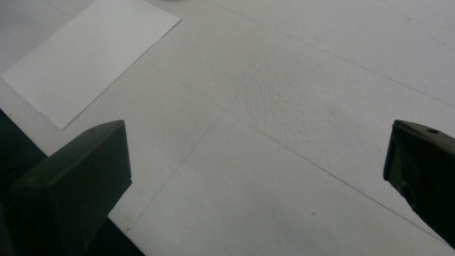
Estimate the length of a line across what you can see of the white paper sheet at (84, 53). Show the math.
Physical span: about 14.6 cm
Edges: (31, 103), (141, 0)
Span in pixels = sqrt((141 - 31)^2 + (103 - 0)^2) = 151 px
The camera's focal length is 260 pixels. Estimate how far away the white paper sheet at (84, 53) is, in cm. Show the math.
Depth = focal length * physical span / span in pixels = 260 * 14.6 / 151 = 25.1 cm
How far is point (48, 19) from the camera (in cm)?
27.7
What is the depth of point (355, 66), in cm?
20.8
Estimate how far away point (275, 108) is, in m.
0.197
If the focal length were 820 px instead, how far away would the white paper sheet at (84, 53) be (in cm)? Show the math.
Depth = focal length * physical span / span in pixels = 820 * 14.6 / 151 = 79.3 cm
